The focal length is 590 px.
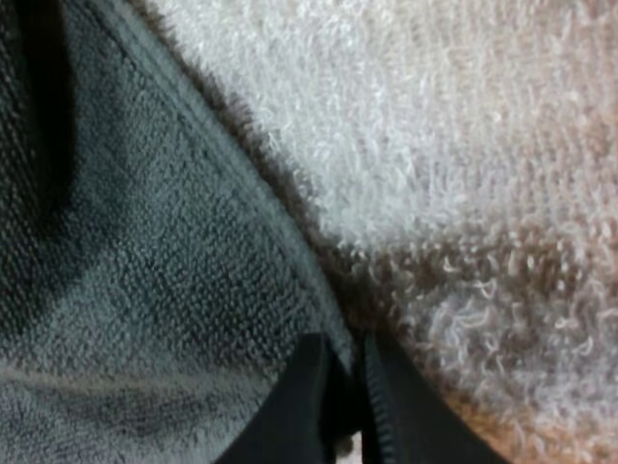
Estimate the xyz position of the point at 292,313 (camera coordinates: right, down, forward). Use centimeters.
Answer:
(-0.4, 1.8, 12.6)

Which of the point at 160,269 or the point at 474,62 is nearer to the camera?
the point at 474,62

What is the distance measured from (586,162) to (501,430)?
0.191 feet

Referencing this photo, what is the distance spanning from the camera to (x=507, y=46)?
0.11m

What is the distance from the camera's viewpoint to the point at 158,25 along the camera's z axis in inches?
5.32

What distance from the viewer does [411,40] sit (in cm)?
11.6

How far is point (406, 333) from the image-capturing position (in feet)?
0.42

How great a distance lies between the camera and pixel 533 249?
0.11 metres

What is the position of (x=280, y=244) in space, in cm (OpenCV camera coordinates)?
(-0.6, 0.3, 12.5)

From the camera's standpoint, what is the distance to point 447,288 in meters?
0.12

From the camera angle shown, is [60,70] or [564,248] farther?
[60,70]

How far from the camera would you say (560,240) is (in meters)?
0.11

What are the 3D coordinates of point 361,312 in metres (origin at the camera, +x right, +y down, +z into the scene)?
(0.011, 0.017, 0.125)

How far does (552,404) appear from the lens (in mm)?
120

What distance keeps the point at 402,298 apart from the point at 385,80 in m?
0.04

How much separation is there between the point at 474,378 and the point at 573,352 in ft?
0.07

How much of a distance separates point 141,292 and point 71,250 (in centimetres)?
2.0

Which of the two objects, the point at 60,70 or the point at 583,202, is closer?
the point at 583,202

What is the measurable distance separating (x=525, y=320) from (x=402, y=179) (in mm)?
37

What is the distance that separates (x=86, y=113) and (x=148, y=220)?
0.092 ft

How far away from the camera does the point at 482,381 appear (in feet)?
0.41
